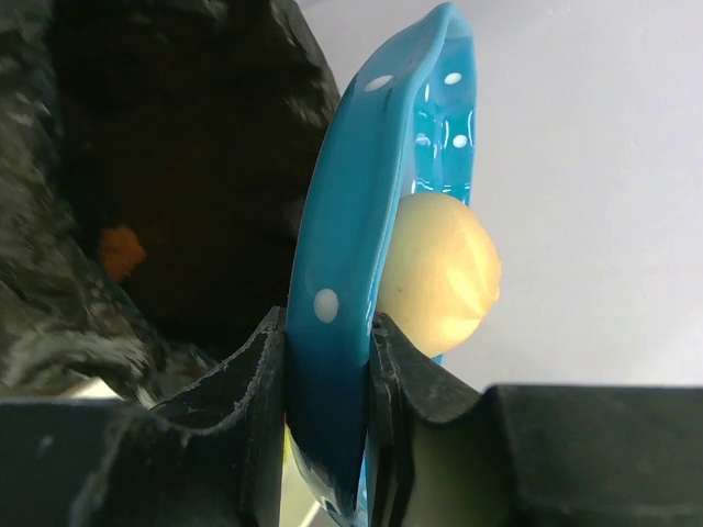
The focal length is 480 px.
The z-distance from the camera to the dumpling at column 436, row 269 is 0.155m.
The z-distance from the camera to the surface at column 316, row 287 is 0.112m.
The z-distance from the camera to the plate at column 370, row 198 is 0.111m.
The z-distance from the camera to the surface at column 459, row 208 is 0.169m.
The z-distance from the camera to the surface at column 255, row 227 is 0.375m.
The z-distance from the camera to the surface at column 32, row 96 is 0.151m.
